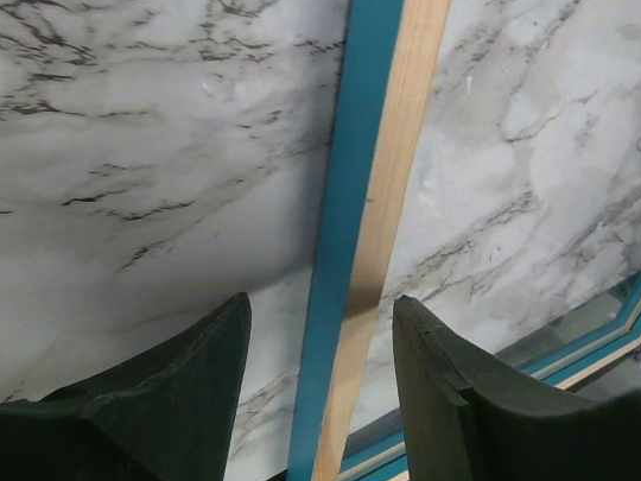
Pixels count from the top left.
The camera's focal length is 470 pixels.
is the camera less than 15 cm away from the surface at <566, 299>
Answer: no
